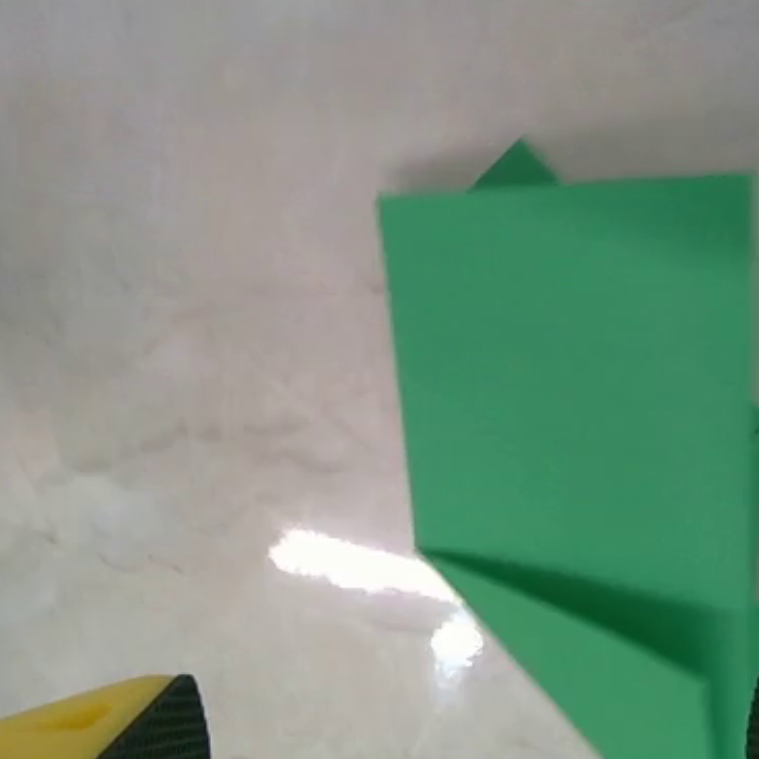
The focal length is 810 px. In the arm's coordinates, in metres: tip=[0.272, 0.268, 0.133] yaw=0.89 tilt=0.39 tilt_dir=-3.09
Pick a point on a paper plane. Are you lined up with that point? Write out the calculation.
Paper plane: at (582, 425)
Going straight down, the gripper lands at: (595, 475)
Error right in the picture ≈ -0.004 m
Error up in the picture ≈ 0.012 m
Picture right, in the arm's axes = (cos(yaw), sin(yaw)) = (cos(0.89), sin(0.89)) = (0.629, 0.777)
Picture up, in the arm's axes = (-sin(yaw), cos(yaw)) = (-0.777, 0.629)
Move = error right * picture right + error up * picture up = -0.004 * (0.629, 0.777) + 0.012 * (-0.777, 0.629) = (-0.012, 0.004) m
New position = tip + move = (0.272, 0.268) + (-0.012, 0.004) = (0.260, 0.272) m
Distance to move = sqrt((-0.012)^2 + 0.004^2) = 0.013 m
Lined up (within 0.02 m)? 0.013 < 0.02, so yes
